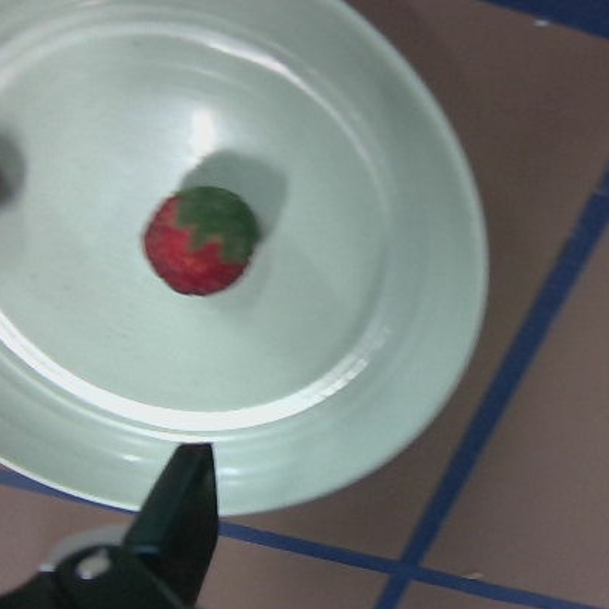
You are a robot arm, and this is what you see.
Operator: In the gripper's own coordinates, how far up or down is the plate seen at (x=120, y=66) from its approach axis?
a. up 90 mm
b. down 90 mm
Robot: a.
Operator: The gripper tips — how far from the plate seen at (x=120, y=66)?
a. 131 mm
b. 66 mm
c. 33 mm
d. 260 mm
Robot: a.
